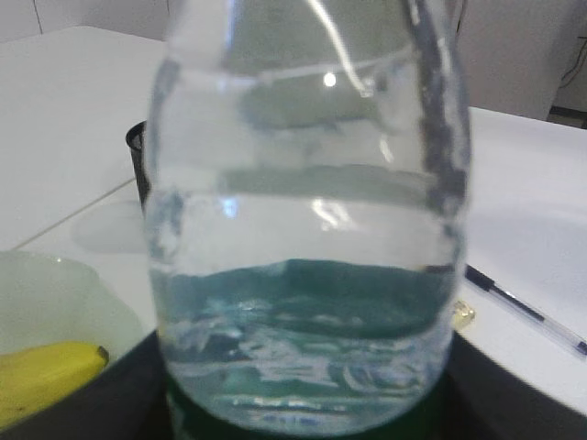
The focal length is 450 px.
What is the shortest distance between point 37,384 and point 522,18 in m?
1.683

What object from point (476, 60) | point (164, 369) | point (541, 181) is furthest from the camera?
point (476, 60)

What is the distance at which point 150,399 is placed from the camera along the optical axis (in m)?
0.072

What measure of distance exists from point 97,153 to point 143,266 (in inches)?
9.20

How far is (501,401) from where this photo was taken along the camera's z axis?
7.1 cm

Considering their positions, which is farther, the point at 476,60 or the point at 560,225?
the point at 476,60

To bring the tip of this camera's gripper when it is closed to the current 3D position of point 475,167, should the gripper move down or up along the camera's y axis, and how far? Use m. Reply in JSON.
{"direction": "up", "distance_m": 0.079}

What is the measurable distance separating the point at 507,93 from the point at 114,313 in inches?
66.15

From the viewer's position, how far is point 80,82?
757 mm

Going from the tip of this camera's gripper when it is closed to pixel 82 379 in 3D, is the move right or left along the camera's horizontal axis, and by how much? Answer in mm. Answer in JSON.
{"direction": "left", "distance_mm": 127}

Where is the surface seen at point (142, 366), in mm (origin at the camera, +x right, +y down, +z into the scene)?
(-27, 29, 82)

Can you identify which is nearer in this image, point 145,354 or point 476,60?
point 145,354

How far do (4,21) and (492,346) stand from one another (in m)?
1.018

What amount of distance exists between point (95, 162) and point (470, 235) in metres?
0.433

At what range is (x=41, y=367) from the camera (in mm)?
263

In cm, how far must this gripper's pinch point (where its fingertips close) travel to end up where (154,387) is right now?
5.2

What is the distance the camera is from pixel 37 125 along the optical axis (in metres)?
0.621

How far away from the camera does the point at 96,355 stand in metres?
0.272

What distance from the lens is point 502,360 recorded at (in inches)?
13.12

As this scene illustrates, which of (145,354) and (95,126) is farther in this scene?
(95,126)

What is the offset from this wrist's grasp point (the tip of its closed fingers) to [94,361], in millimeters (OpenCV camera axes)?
(-121, 61, 150)

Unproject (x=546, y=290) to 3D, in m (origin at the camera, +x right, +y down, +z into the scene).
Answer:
(0.219, 0.075, 0.397)

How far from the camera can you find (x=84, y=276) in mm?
311

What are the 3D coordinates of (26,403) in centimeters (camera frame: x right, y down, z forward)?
(-15.3, 11.3, 25.9)

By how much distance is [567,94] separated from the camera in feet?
8.141

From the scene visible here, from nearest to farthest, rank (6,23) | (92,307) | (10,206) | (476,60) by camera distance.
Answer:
(92,307) → (10,206) → (6,23) → (476,60)

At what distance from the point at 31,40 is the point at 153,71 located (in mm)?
315
